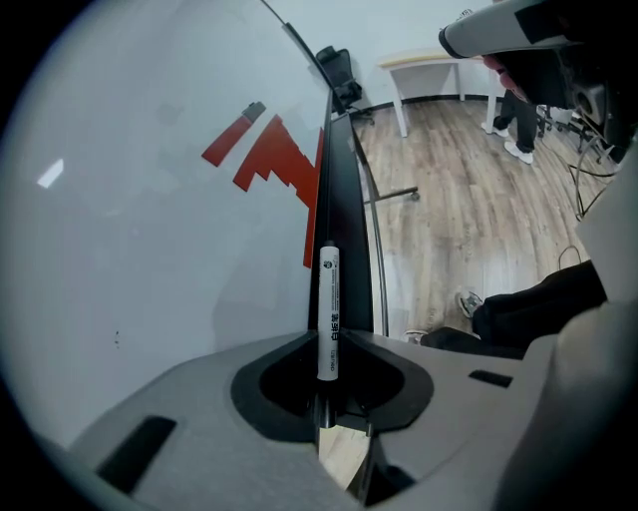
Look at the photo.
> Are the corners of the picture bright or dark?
Dark, nearly black
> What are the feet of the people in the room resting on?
The wood-look floor
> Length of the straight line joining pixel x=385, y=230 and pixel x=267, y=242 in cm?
Around 105.5 centimetres, point to point.
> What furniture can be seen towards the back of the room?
A black chair and a white-legged table
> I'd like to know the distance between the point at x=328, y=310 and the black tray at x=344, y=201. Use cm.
About 10.9 centimetres.
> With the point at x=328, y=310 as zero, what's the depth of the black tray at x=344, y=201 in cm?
The black tray at x=344, y=201 is 4.5 centimetres farther back.
